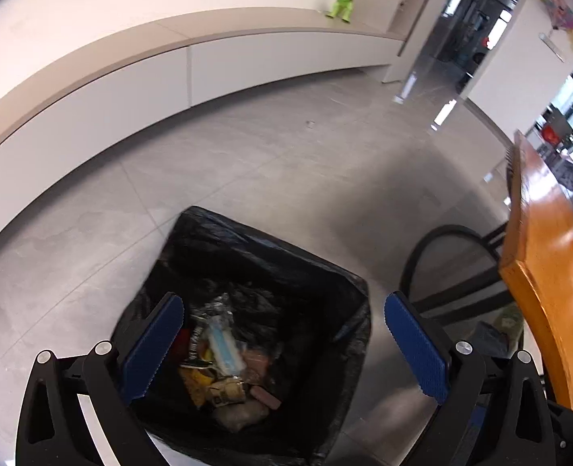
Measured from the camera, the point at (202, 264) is 37.9 cm away.
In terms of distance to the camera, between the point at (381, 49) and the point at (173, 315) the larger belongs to the point at (381, 49).
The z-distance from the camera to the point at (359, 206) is 69.9 cm.
